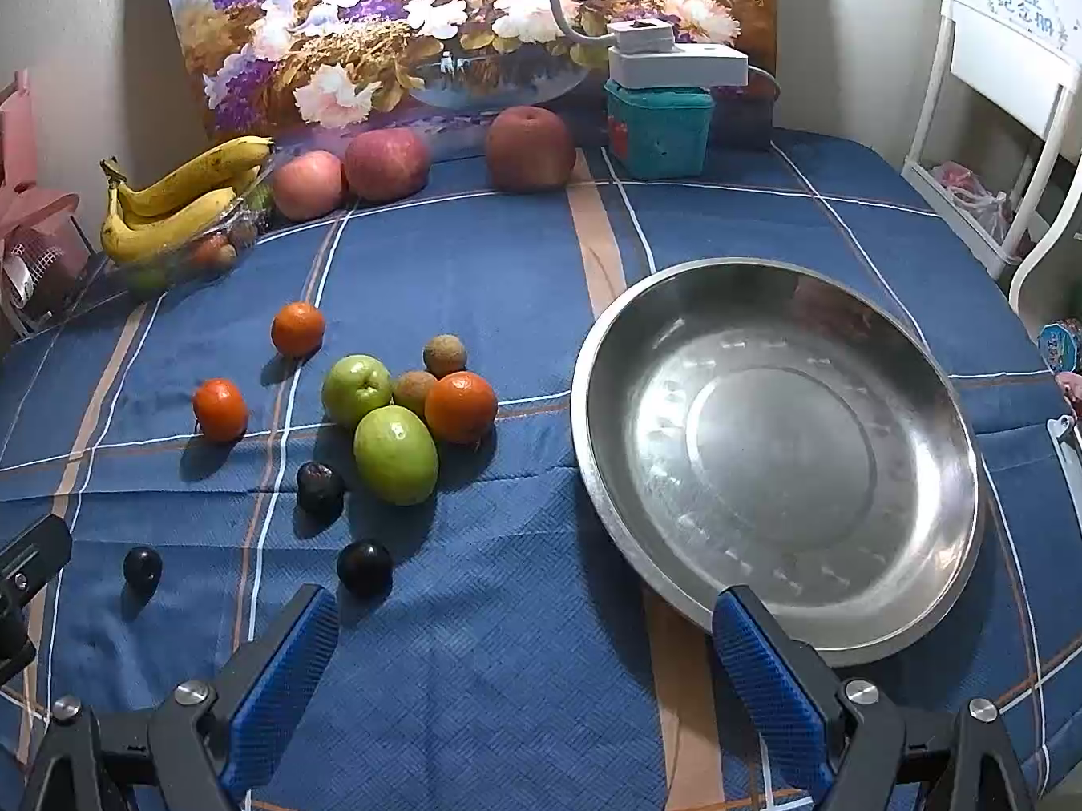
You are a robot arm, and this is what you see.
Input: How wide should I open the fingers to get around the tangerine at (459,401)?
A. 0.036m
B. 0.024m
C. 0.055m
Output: A
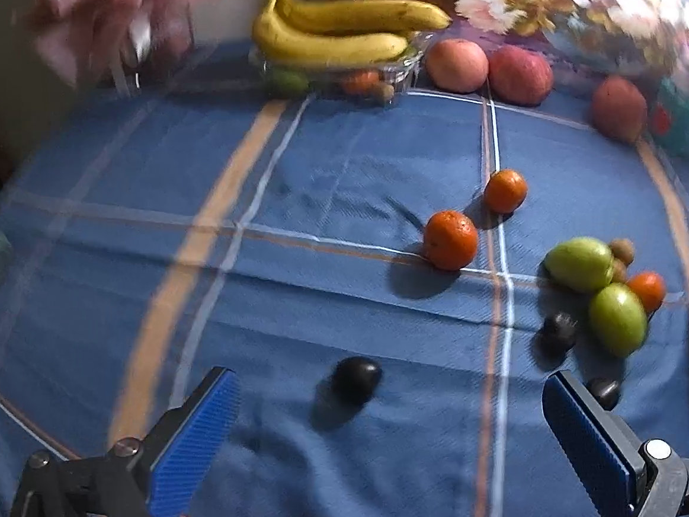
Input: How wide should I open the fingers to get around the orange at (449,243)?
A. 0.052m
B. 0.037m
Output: B
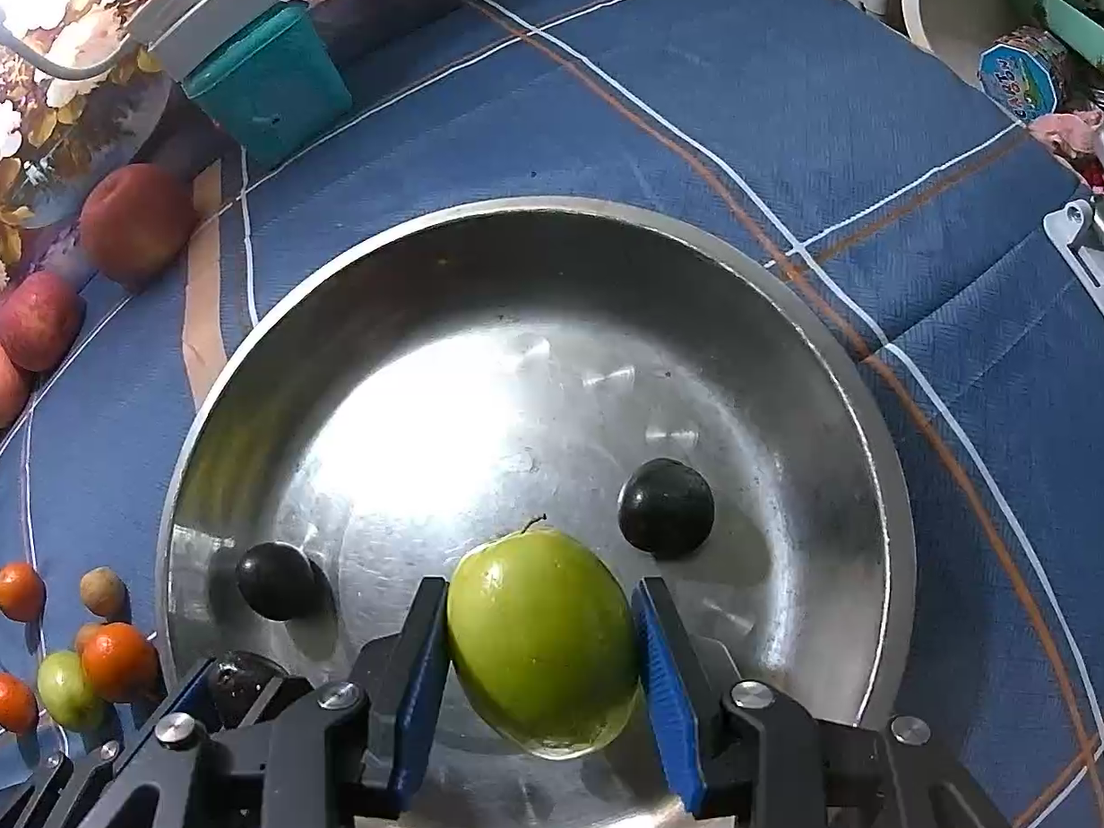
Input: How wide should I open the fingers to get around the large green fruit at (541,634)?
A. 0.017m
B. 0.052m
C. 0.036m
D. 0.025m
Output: C
